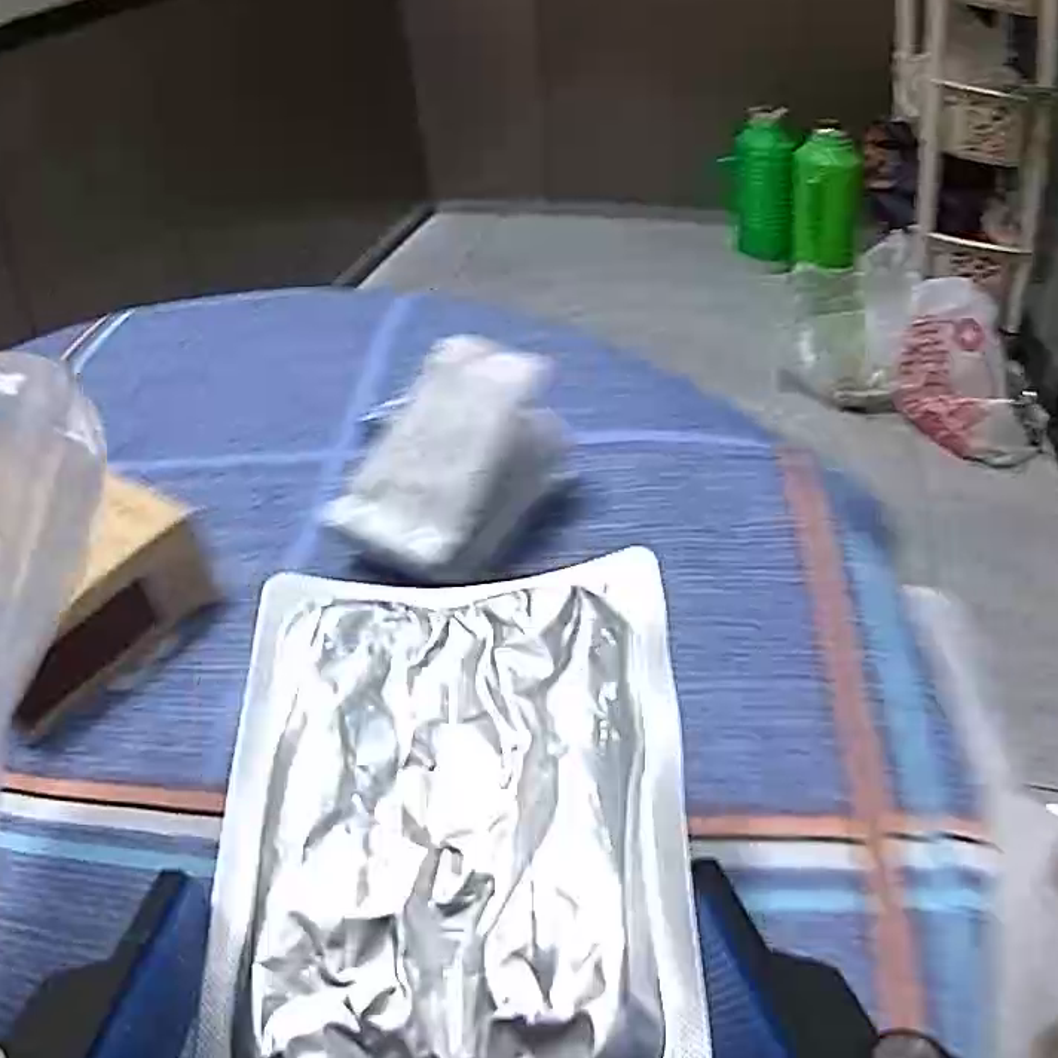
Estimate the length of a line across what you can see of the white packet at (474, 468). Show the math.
Real size ~ 5.2 cm
Endpoints: (384, 410), (536, 509)
Size in pixels = sqrt((536 - 384)**2 + (509 - 410)**2) = 181 px
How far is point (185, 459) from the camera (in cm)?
32.5
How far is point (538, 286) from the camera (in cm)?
177.8
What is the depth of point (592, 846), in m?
0.119
